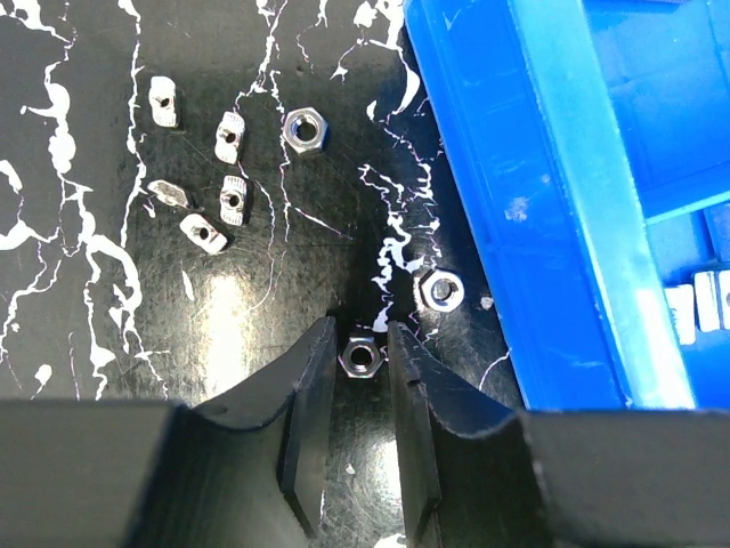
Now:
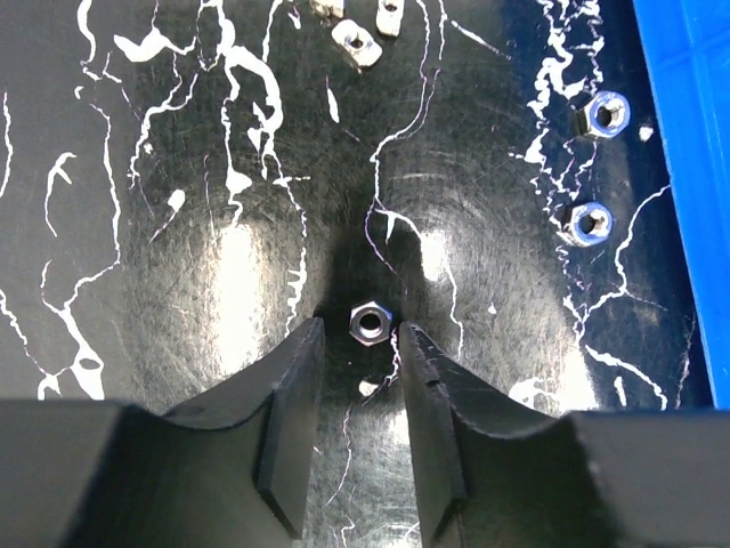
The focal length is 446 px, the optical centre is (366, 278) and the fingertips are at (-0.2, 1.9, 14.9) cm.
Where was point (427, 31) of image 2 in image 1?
[272, 217]
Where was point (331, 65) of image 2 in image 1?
[185, 249]
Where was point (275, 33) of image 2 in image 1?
[132, 222]
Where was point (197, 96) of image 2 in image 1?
[61, 279]
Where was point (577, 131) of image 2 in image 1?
[420, 303]
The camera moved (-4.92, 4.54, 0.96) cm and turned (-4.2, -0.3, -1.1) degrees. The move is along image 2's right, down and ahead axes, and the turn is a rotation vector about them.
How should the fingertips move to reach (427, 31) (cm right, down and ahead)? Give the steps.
Match in image 1: (272, 217)
Lens distortion: small
Without the rotation = (272, 217) rotated by (4.2, 0.3, 1.1) degrees = (275, 182)
Shift in x = 275 - 427 = -152 px
Pixels from centre = 275 - 366 = -91 px
Depth = (focal length * move right - pixels from centre * move ahead) / shift = (446 * (-4.92) - (-91) * 0.96) / (-152) = (-2194.32 - (-87.36)) / (-152) = -2106.96 / (-152) = 13.9 cm
Right of the camera = (x - centre x) * depth / focal length = (427 - 366) * 13.9 / 446 = 1.9 cm
Down from the camera = (y - centre y) * depth / focal length = (31 - 278) * 13.9 / 446 = -7.7 cm
Offset = (right, down, depth) - fingertips = (1.9, -7.7, 13.9) - (-0.2, 1.9, 14.9) = (2.1, -9.6, -1.0) cm
Between the fingers? no
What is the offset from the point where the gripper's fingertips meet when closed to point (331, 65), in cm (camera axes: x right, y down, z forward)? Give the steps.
Match in image 1: (185, 249)
Lens distortion: small
Without the rotation = (185, 249) rotated by (4.2, 0.3, 1.1) degrees = (187, 213)
Shift in y = 213 - 65 = 148 px
Pixels from centre = 213 - 278 = -65 px
Depth = (focal length * move down - pixels from centre * move ahead) / shift = (446 * 4.54 - (-65) * 0.96) / 148 = (2024.84 - (-62.4)) / 148 = 2087.24 / 148 = 14.1 cm
Right of the camera = (x - centre x) * depth / focal length = (331 - 366) * 14.1 / 446 = -1.1 cm
Down from the camera = (y - centre y) * depth / focal length = (65 - 278) * 14.1 / 446 = -6.7 cm
Offset = (right, down, depth) - fingertips = (-1.1, -6.7, 14.1) - (-0.2, 1.9, 14.9) = (-0.9, -8.6, -0.8) cm
Between the fingers? no
